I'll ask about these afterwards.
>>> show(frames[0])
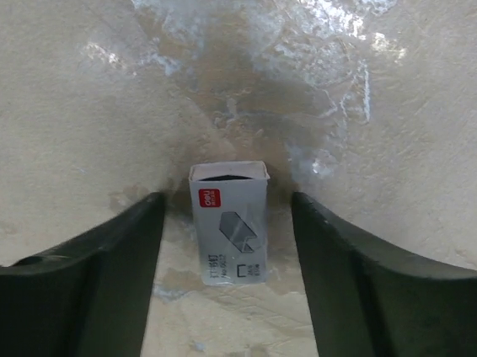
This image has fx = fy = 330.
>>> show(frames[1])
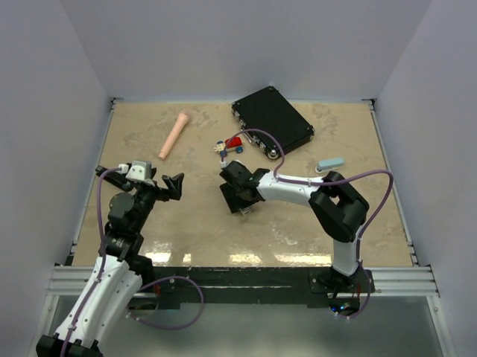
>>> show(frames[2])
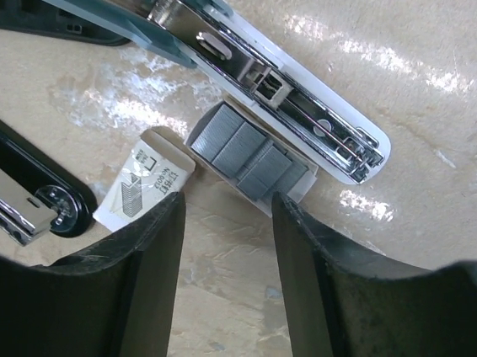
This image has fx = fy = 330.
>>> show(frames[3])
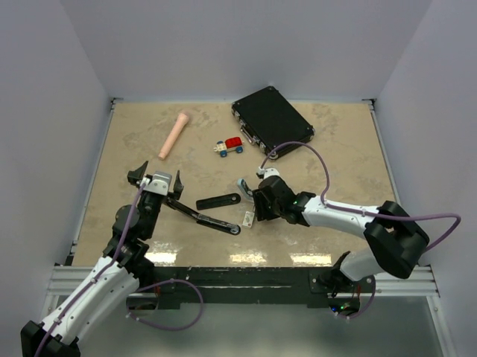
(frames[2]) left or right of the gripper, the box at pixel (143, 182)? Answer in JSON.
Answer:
{"answer": "left"}
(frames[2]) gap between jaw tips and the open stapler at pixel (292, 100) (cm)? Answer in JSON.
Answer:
{"answer_cm": 5.2}
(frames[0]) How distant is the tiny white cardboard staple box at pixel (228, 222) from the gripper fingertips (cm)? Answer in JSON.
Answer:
{"answer_cm": 1.5}
